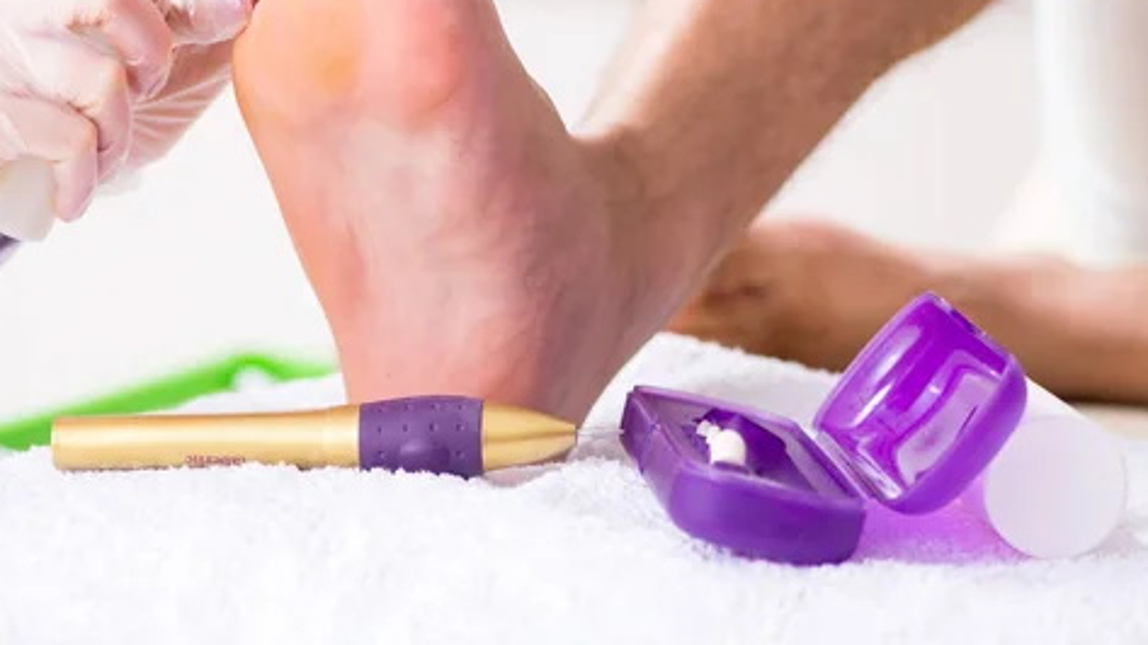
point-to-point distance the purple grip on tool at pixel <423, 435>–the spray bottle at pixel <32, 175>:
0.19 m
the spot at pixel <746, 110>/the purple grip on tool farther from lens:
the spot at pixel <746, 110>
the spot at pixel <299, 71> distance from lens:
1.08 m
camera proximity the spot at pixel <722, 56> vs the spray bottle:
the spray bottle
lens-to-white bottle cap distance:
0.95 m
the spot at pixel <957, 459> z distance from camera:
0.93 m
